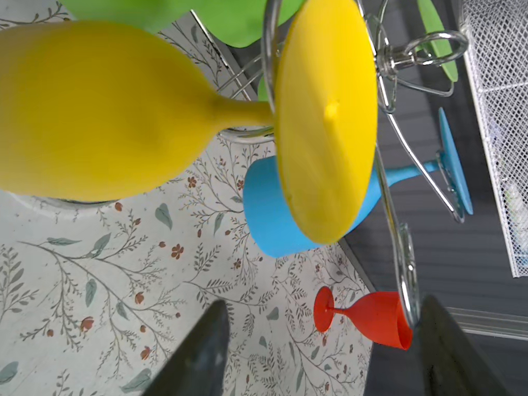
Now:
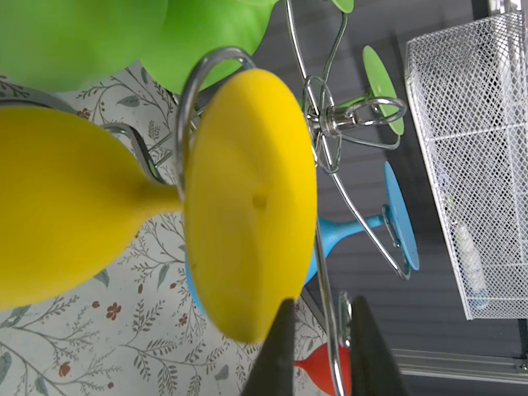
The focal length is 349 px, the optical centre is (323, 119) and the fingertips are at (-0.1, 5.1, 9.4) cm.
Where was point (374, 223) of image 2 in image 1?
[428, 168]
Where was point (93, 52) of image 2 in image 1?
out of view
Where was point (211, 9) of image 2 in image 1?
out of view
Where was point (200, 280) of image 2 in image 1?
[285, 179]
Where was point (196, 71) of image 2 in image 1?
out of view
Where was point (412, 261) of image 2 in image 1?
[467, 206]
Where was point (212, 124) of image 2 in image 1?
[296, 35]
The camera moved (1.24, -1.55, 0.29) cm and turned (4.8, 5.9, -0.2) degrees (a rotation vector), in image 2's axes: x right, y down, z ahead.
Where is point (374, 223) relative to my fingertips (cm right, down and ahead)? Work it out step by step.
Match in image 1: (428, 168)
Lens distortion: small, but non-square pixels can throw off triangulation
Depth ≈ 26.3 cm
Right of the camera ≈ 3.8 cm
Down from the camera ≈ 7.3 cm
Offset = (right, down, depth) - fingertips = (3.8, 7.3, 26.3) - (-0.1, 5.1, 9.4) = (3.9, 2.2, 16.9) cm
Would closing now pinch that exact spot? no
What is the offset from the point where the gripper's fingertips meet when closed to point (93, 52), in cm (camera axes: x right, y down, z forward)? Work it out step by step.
Match in image 1: out of view, so can't triangulate
Depth ≈ 18.0 cm
Right of the camera ≈ -11.9 cm
Down from the camera ≈ -3.2 cm
Offset = (right, down, depth) - fingertips = (-11.9, -3.2, 18.0) - (-0.1, 5.1, 9.4) = (-11.8, -8.3, 8.6) cm
Would closing now pinch that exact spot? no
